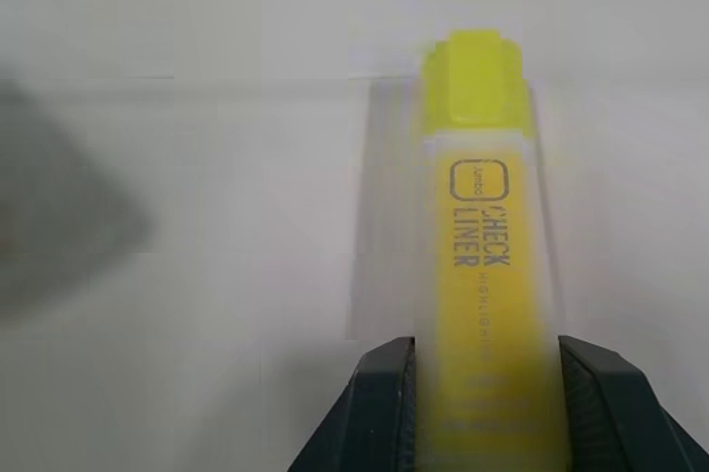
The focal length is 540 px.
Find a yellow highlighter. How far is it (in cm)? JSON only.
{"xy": [491, 406], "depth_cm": 8.3}
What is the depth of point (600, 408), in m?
0.070
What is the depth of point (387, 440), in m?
0.065
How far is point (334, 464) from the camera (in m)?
0.064
